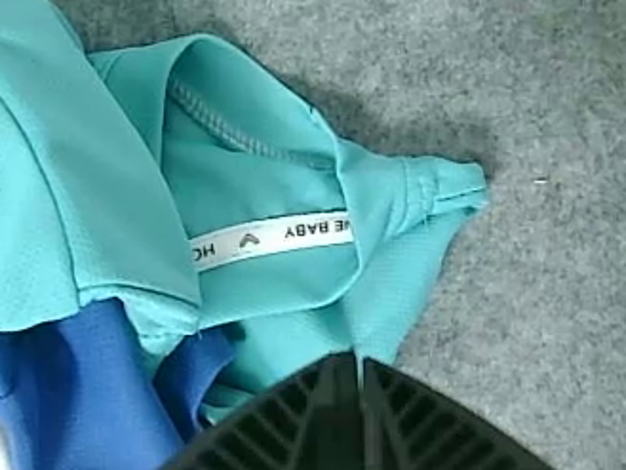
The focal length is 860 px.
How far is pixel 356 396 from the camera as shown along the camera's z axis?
123 mm

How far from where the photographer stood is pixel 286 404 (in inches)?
4.68

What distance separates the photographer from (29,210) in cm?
19.2

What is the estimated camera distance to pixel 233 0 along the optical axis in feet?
0.865

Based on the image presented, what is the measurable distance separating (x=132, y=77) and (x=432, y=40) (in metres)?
0.088

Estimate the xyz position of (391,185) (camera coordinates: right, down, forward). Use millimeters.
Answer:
(21, -13, 232)

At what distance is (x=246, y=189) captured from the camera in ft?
0.810

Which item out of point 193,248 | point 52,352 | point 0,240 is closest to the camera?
point 0,240

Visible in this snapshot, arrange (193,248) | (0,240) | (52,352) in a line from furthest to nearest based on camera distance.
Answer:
1. (193,248)
2. (52,352)
3. (0,240)

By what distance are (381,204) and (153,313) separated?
0.066m

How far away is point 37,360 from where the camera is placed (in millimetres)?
210

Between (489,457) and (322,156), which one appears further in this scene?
(322,156)

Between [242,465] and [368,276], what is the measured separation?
0.132 metres

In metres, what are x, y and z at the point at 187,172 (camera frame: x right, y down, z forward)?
(-0.036, -0.018, 0.254)

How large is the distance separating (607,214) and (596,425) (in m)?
0.064

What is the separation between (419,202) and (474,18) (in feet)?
0.198

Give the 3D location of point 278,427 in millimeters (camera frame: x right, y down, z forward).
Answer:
(-4, 25, 113)

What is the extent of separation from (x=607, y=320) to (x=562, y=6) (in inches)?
3.69

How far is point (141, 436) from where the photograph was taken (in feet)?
0.708

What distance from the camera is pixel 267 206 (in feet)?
0.800

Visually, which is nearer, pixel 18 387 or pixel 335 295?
pixel 18 387

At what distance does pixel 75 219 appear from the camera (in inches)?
7.53
